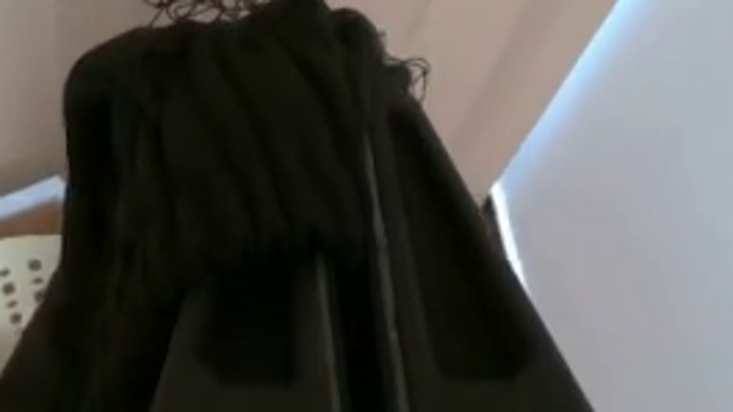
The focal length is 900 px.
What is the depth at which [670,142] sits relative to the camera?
1062mm

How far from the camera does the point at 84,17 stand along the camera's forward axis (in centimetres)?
105.6

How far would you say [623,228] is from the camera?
3.780 feet

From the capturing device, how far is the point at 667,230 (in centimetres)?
106.8

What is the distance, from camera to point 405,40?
115.1 centimetres

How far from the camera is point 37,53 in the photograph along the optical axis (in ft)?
3.651

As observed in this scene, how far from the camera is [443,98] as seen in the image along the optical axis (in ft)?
4.175

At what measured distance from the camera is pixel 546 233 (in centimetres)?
133.8

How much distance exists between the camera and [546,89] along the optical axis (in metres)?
1.265
